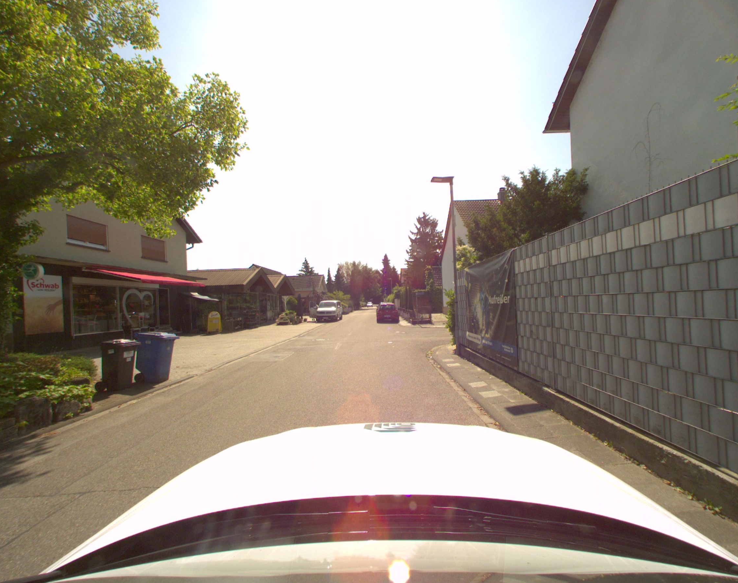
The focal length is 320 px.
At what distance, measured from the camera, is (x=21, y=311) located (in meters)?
7.88

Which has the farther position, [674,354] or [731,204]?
[674,354]

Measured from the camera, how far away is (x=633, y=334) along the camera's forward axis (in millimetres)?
2754

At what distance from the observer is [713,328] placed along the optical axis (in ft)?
6.74

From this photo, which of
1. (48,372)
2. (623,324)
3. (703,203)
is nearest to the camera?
(703,203)

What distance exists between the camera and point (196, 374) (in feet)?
26.3

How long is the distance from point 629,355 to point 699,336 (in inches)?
26.9

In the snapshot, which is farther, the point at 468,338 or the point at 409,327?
the point at 409,327

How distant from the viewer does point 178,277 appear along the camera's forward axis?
20.3 metres

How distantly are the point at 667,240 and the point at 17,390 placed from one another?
808cm

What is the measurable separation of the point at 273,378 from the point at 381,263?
233 ft

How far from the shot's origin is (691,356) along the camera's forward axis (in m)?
2.22

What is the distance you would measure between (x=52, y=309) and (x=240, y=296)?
15.4 metres

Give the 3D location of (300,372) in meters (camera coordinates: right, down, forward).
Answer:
(-1.55, 1.85, 7.31)

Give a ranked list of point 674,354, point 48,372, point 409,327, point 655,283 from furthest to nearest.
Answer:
point 409,327, point 48,372, point 655,283, point 674,354

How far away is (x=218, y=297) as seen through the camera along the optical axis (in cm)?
2380

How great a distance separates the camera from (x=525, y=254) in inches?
187

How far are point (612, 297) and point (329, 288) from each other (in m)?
65.6

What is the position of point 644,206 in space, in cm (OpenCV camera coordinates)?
(234, -71, 259)

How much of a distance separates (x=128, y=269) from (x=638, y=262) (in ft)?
63.8

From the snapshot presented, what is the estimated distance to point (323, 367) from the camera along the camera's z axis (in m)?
7.79

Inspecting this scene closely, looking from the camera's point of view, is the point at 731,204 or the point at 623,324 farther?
the point at 623,324

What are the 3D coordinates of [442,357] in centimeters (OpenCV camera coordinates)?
(198, 175, 827)
